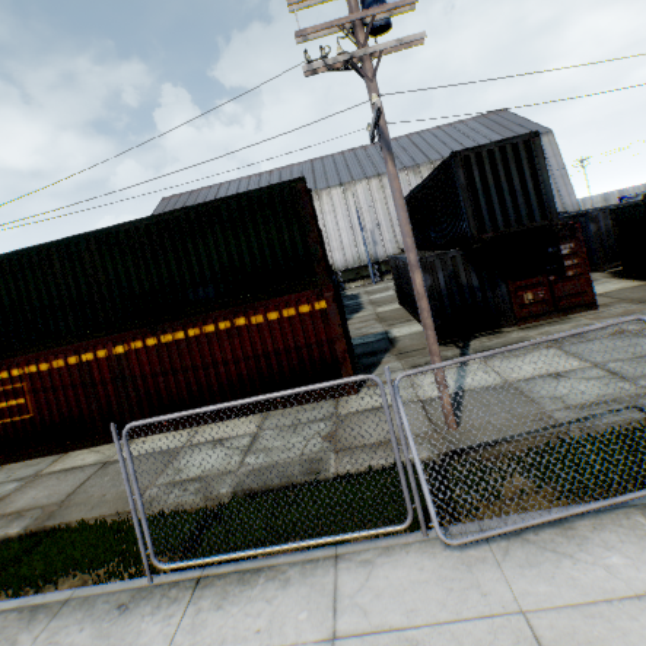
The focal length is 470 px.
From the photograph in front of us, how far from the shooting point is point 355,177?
51.8 metres

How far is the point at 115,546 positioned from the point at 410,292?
642 inches

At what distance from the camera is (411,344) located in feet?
56.3

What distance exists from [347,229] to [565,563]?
47.1 m

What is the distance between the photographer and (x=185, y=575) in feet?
22.0

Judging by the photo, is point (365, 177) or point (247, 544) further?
point (365, 177)

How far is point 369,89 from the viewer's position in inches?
332

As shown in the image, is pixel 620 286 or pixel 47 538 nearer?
pixel 47 538

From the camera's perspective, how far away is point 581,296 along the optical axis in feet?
52.7

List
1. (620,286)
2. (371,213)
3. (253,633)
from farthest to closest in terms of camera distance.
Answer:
(371,213)
(620,286)
(253,633)

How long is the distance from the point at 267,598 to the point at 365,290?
3712cm

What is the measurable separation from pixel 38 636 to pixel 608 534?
6.92 m

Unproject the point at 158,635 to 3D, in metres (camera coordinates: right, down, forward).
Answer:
(-1.91, 3.51, 5.71)

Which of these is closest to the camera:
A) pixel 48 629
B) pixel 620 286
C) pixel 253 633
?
pixel 253 633

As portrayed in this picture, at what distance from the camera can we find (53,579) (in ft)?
24.9

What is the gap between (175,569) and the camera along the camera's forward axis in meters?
7.12

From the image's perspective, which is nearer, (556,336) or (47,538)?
(556,336)

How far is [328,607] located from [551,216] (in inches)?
501

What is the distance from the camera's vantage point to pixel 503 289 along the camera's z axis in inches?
637

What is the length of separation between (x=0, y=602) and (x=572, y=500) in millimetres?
8286

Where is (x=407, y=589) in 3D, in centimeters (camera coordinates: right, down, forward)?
(90, 287, 559)

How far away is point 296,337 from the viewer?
12.8 metres

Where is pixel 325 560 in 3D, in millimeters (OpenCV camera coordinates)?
(10, 2960, 6377)
